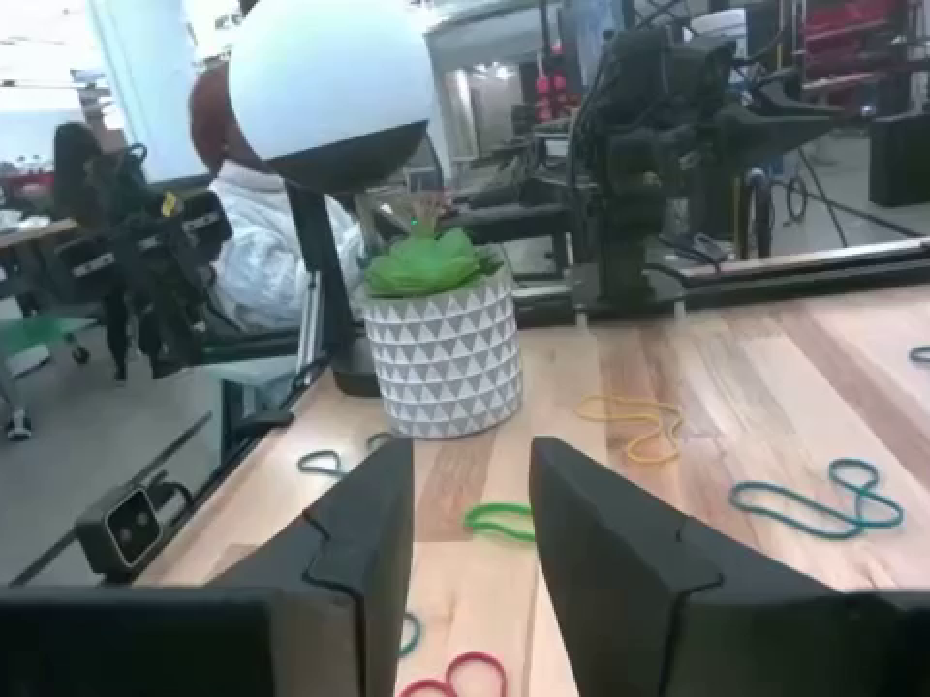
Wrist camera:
Question: Please report the distance between the fingertips and the patterned white pot seen at (442, 337). (in inches) Leave out the unit.
Answer: 15.7

